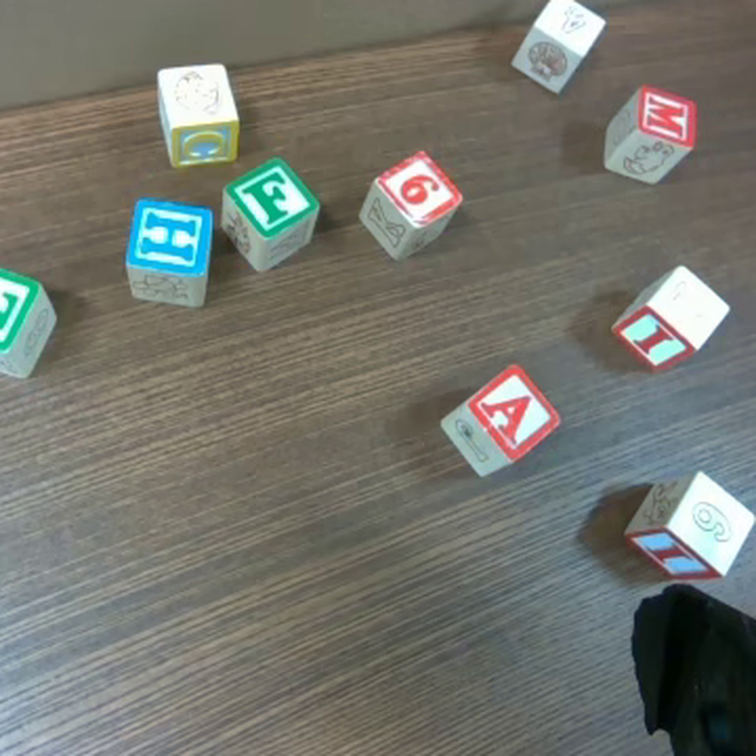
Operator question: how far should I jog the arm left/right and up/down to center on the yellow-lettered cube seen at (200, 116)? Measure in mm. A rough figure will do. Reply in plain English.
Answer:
Relative to where the gripper currently aims, the yellow-lettered cube seen at (200, 116) lies 53 mm left and 45 mm up.
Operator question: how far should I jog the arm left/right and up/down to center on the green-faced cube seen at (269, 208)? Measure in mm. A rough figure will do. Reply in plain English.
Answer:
Relative to where the gripper currently aims, the green-faced cube seen at (269, 208) lies 22 mm left and 12 mm up.
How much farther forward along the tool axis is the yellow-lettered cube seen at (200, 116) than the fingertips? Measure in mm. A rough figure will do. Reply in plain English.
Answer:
For the fingertips to be even with the yellow-lettered cube seen at (200, 116), the arm must advance 239 mm.
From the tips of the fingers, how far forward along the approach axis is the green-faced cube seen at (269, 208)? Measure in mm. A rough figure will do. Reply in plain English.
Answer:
The along-axis distance from the fingertips to the green-faced cube seen at (269, 208) works out to 210 mm.
